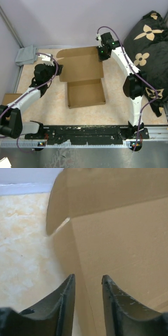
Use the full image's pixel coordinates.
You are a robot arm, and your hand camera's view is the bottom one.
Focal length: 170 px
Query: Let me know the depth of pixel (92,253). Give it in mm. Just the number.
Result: 232
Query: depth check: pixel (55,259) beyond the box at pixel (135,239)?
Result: Yes
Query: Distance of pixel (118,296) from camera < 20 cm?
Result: Yes
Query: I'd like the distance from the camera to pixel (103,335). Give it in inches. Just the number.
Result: 10.6
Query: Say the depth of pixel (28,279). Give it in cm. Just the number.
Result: 34.2
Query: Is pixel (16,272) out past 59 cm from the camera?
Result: No
